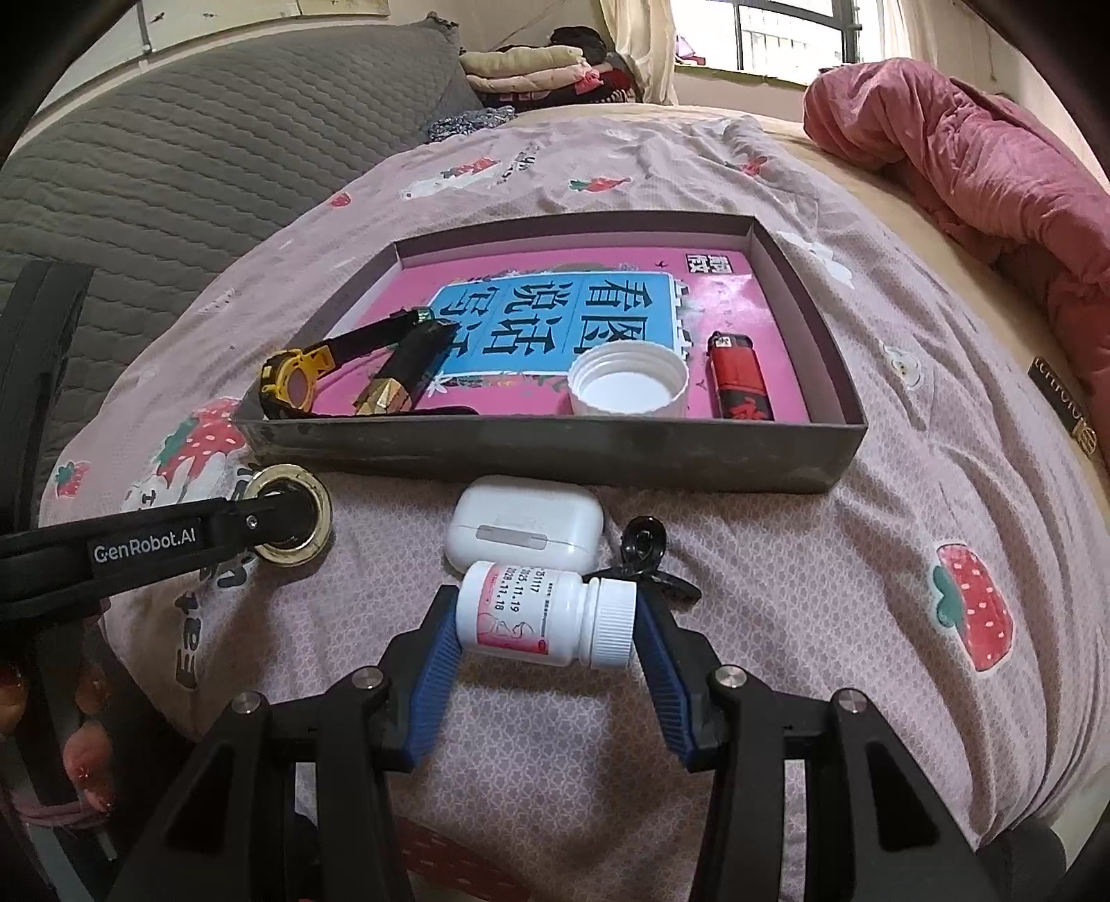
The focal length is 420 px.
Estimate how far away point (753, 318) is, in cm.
20.7
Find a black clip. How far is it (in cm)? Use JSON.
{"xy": [645, 537], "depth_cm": 14.6}
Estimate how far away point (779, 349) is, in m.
0.187
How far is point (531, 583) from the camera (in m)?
0.109
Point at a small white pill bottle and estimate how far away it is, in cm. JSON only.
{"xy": [541, 615], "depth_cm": 10.4}
